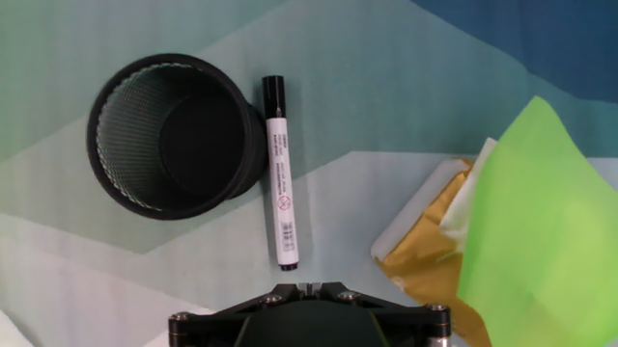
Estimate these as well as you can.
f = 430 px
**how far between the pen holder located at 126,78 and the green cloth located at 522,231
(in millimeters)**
Around 243 millimeters.

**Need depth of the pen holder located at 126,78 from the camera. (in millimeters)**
About 237 millimeters from the camera.

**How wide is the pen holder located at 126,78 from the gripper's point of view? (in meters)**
It's about 0.09 meters across.

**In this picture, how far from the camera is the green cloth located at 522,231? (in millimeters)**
It's about 262 millimeters away.

